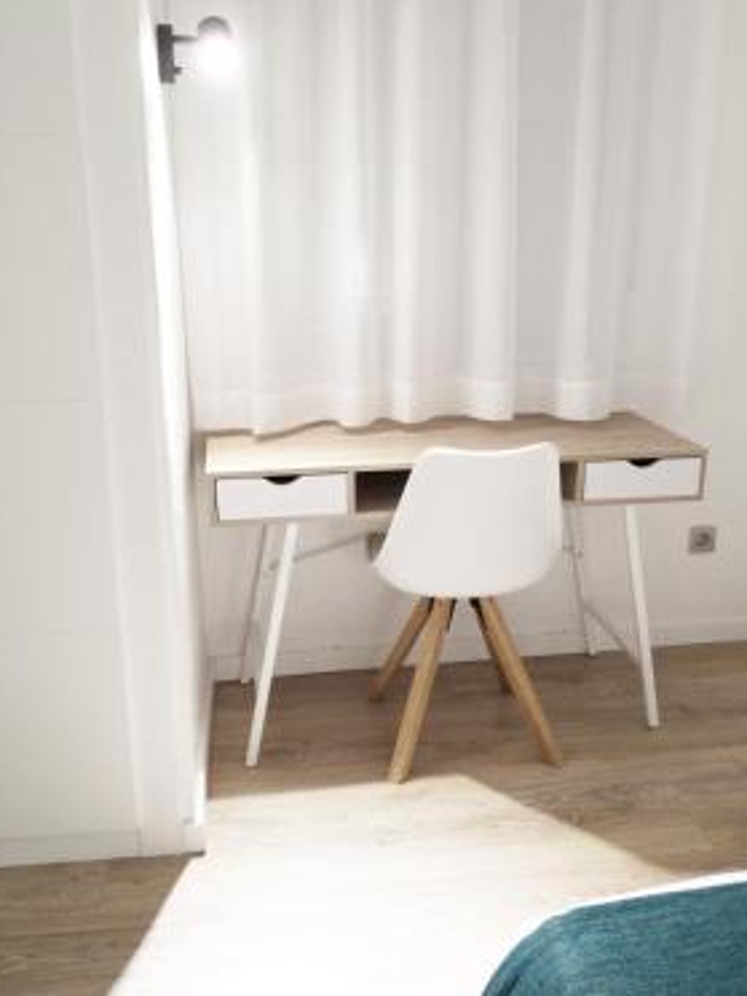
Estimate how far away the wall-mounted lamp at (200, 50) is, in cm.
201.8
